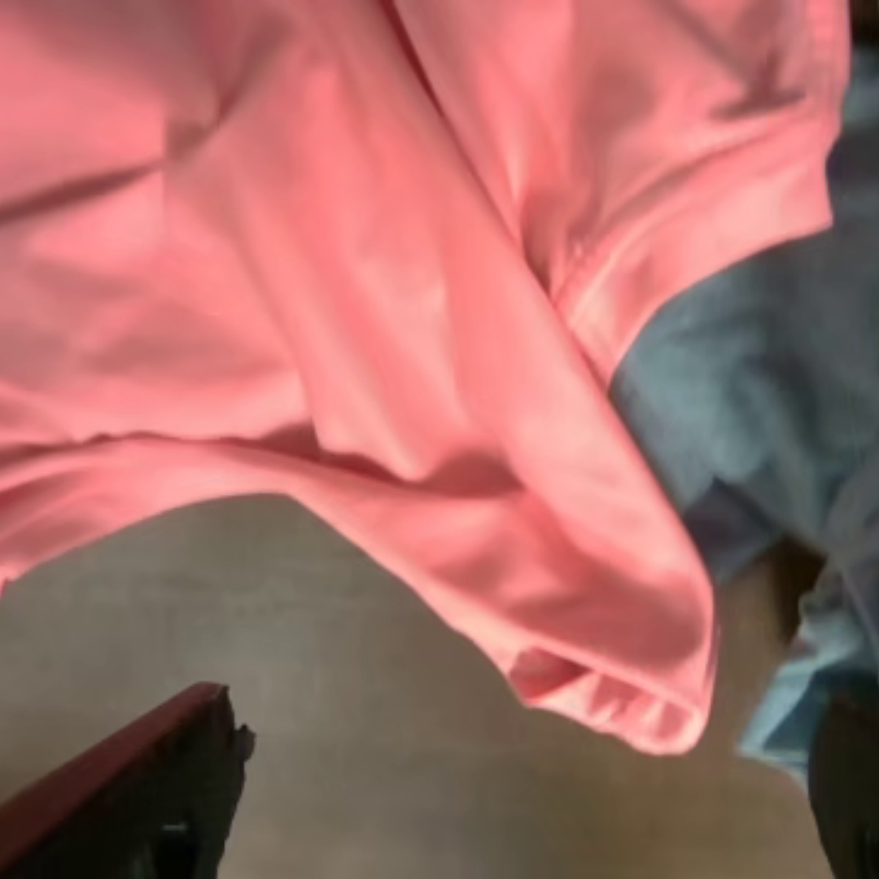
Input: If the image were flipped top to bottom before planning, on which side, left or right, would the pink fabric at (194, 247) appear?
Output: left
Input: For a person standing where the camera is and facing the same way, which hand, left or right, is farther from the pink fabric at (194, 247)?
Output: right
